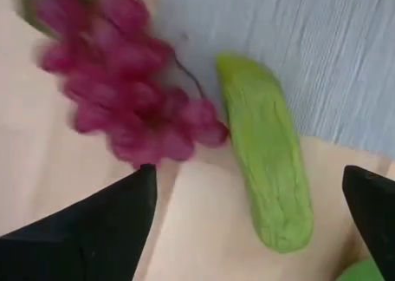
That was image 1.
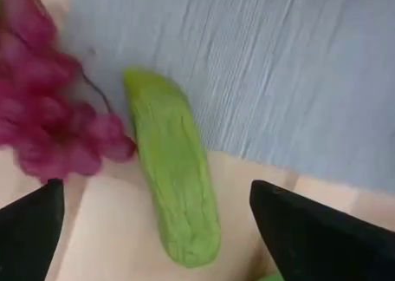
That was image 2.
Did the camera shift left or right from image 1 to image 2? right
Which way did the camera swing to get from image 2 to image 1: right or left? left
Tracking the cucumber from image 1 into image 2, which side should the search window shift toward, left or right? left
